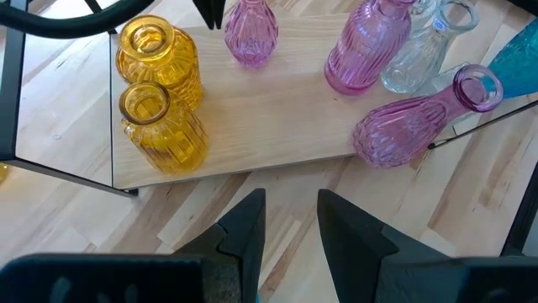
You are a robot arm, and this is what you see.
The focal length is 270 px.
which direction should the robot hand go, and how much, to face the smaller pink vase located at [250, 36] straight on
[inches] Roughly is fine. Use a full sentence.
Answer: Lining up the fingers on the smaller pink vase located at [250, 36] means moving them 1 inch to the left and 3 inches up.
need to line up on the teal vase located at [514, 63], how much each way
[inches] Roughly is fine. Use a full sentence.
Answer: In the wrist camera view, aligning the jaws with the teal vase located at [514, 63] takes a move of 12 inches to the right and 2 inches up.
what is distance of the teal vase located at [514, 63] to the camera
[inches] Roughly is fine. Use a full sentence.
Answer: The z-distance from the camera to the teal vase located at [514, 63] is 14 inches.
